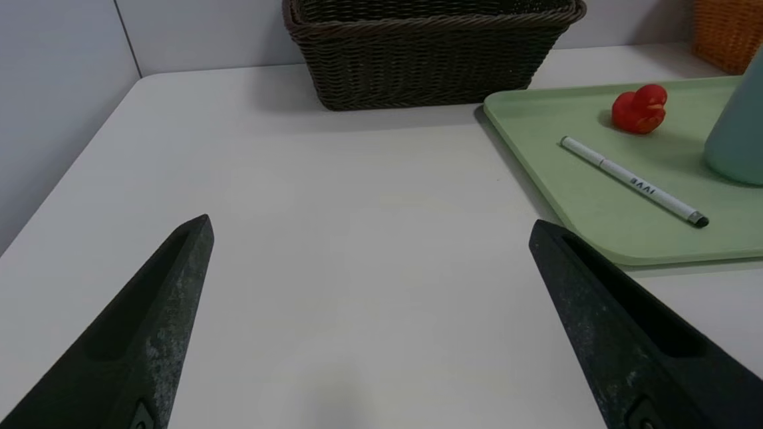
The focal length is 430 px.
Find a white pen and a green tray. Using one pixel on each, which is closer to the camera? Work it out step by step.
White pen: at (572, 145), depth ≈ 38.8 cm
Green tray: at (637, 233), depth ≈ 30.4 cm
Compare the depths: 30.4 < 38.8
Answer: green tray
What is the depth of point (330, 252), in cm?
30.9
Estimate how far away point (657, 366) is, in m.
0.073
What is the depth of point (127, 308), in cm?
8.5
